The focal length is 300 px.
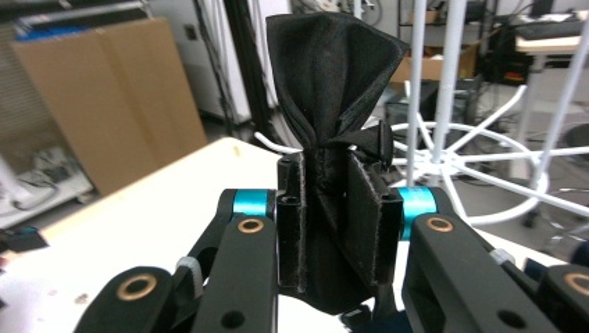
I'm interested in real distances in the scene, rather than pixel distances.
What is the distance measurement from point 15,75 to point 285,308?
2.674 metres

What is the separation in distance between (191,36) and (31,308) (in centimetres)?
212.8

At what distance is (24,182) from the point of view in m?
1.819

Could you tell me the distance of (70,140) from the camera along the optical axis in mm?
1624

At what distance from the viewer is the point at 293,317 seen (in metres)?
0.320

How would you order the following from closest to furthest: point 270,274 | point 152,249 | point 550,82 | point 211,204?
point 270,274 < point 152,249 < point 211,204 < point 550,82

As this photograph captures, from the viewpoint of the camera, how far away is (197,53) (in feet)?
7.209

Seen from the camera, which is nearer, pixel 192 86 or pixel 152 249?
pixel 152 249

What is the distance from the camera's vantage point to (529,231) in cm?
114.0

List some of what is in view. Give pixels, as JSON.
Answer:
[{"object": "bunched black cloth", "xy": [334, 83]}]

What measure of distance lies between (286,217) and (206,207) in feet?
1.519

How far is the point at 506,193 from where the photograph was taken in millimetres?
1383

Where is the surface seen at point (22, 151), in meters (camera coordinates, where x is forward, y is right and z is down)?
(2.148, -1.947, -0.109)

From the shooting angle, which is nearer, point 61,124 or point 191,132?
point 61,124

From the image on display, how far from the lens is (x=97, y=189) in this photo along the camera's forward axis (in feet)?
5.888

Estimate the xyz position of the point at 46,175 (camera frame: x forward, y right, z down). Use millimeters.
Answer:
(1865, -1545, 53)

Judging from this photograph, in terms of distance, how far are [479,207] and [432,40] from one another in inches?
70.39

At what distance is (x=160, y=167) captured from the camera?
6.572ft
